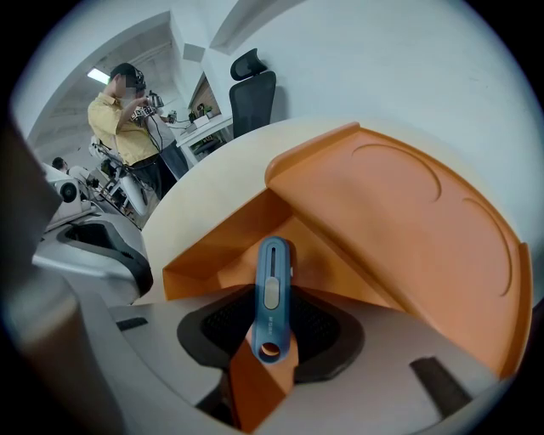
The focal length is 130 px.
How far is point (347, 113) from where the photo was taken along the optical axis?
0.46m

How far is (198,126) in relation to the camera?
3.251 ft

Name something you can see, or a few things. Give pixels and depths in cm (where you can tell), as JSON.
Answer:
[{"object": "yellow shirt", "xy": [133, 143]}, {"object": "small blue retractable cutter", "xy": [272, 294], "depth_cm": 9.8}]

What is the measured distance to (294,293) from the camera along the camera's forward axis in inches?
3.59

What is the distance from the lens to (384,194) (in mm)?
71

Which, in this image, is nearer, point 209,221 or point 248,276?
point 248,276

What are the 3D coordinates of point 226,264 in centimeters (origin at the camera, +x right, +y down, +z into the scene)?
(-5.4, 5.5, 14.3)

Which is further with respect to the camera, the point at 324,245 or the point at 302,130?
the point at 302,130

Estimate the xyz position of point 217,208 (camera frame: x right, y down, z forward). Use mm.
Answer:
(-97, -19, 215)

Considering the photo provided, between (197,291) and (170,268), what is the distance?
40 mm

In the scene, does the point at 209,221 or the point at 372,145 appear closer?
the point at 372,145

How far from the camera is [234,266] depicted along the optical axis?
141 mm

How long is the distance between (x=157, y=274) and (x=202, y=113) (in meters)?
3.33

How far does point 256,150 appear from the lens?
317 millimetres

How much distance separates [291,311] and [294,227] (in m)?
0.09

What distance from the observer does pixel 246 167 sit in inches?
10.77

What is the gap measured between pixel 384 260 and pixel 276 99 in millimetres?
1123

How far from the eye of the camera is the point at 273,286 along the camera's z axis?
0.10 meters
